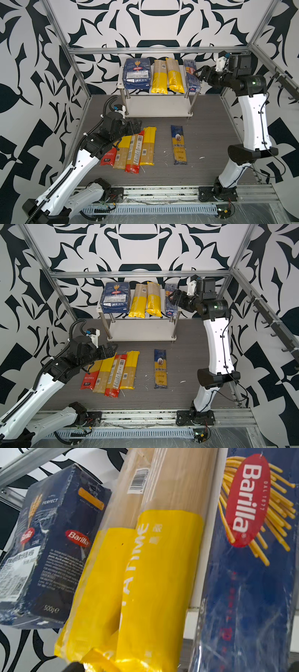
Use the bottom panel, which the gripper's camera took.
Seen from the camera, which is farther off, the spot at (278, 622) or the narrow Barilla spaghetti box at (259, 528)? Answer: narrow Barilla spaghetti box at (259, 528)
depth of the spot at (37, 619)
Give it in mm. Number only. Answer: 318
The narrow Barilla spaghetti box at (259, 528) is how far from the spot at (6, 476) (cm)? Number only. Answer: 70.9
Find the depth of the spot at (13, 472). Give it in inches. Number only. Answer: 25.9
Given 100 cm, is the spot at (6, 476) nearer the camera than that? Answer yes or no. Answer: yes
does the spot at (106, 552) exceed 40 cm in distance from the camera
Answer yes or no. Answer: no
